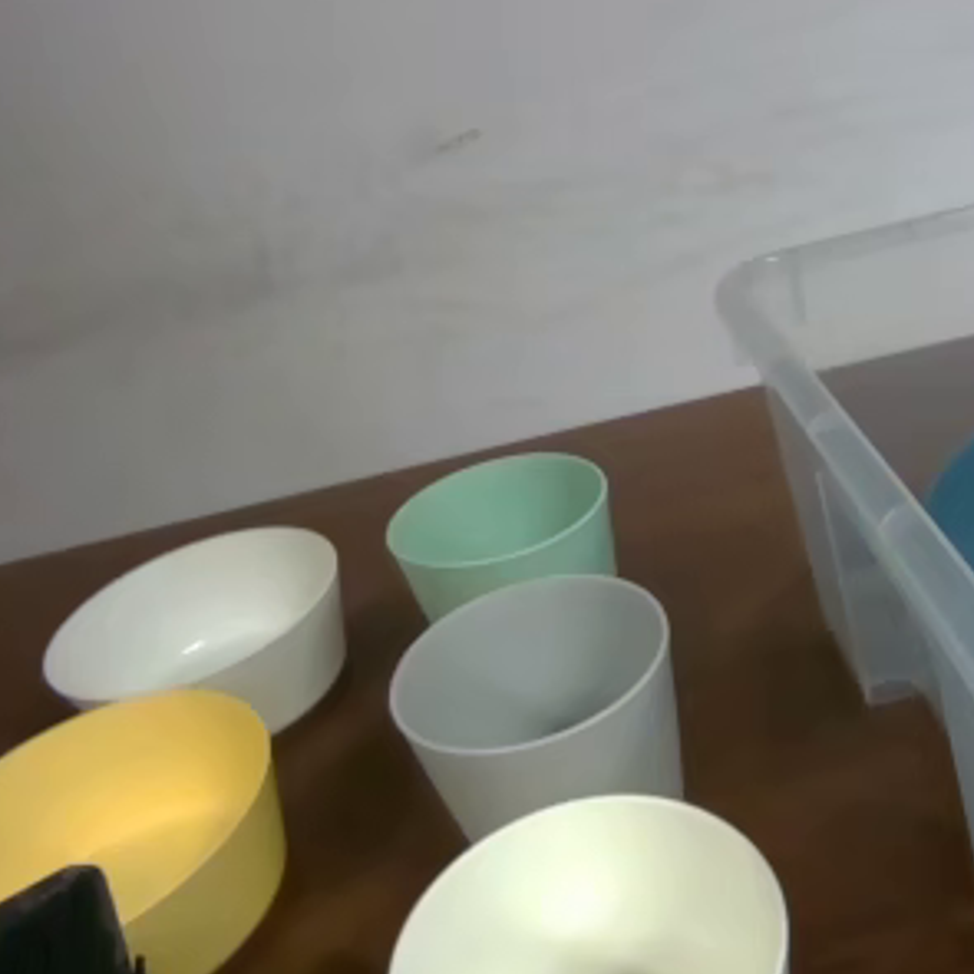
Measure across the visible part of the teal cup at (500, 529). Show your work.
True span ≈ 7.5 cm
Endpoints: (398, 557), (606, 502)
Span in pixels = √((606 − 398)² + (557 − 502)²) = 215 px
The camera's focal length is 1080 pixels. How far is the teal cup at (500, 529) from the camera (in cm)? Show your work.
Depth = focal length × true span / span in pixels = 1080 × 7.5 / 215 = 37.7 cm
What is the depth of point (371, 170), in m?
0.554
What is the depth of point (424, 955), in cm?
21.3
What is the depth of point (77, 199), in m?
0.548
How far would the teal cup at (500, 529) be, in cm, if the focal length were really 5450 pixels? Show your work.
Depth = focal length × true span / span in pixels = 5450 × 7.5 / 215 = 190.1 cm
